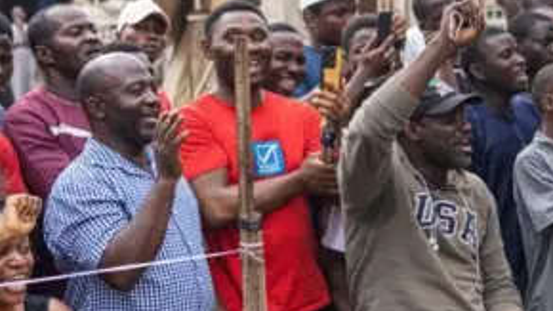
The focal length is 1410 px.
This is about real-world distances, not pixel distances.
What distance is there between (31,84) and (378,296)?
38.9 ft

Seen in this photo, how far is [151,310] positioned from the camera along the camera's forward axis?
14.2ft

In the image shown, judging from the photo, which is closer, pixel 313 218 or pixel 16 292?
pixel 16 292

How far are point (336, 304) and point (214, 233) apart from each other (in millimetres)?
537

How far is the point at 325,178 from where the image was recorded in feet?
15.6

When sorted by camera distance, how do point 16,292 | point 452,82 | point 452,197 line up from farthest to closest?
point 452,82 > point 452,197 > point 16,292

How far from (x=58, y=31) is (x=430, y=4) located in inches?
89.1

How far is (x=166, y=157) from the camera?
410cm

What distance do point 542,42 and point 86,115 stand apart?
230cm

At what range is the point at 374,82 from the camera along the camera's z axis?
488cm

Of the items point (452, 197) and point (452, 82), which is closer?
point (452, 197)

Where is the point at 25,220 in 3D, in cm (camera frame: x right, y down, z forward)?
(-67, 17, 384)

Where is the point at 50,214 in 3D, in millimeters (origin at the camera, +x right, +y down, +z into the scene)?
(-698, 182, 4437)

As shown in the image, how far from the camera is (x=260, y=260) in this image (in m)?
4.33

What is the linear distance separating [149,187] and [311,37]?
2.64 m

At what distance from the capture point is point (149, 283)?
432cm

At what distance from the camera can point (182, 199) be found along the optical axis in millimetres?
4539

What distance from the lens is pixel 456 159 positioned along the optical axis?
15.3ft

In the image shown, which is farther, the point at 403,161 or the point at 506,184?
the point at 506,184

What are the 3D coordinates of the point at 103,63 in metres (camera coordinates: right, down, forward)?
(-0.54, -0.29, 4.46)

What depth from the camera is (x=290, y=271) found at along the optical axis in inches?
194

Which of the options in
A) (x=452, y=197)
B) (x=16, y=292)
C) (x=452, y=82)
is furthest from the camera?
(x=452, y=82)

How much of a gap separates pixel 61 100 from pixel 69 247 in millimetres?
964
